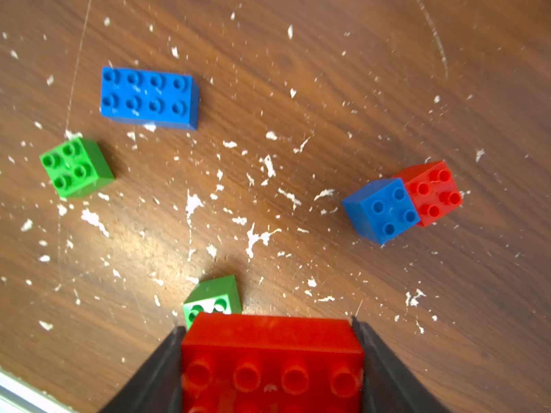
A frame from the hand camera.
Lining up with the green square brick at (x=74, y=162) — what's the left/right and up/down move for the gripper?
left 13.8 cm, then up 4.1 cm

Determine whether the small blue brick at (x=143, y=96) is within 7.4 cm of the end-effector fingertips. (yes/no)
no

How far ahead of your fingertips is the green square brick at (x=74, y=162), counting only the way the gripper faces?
10.0 cm

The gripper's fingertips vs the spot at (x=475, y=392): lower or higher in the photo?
higher

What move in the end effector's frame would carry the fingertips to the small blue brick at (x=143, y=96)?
left 8.8 cm, then up 8.1 cm, then forward 11.9 cm

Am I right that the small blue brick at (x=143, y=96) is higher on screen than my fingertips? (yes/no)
yes

